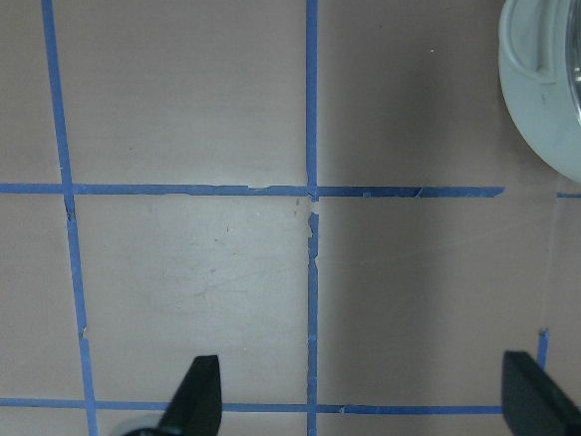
The remaining forward travel before the fingers are even with the pot @ [543, 107] is 18.6 cm.
Aiming the tool tip at the pot @ [543, 107] without moving forward requires 14.6 cm right and 10.3 cm up.
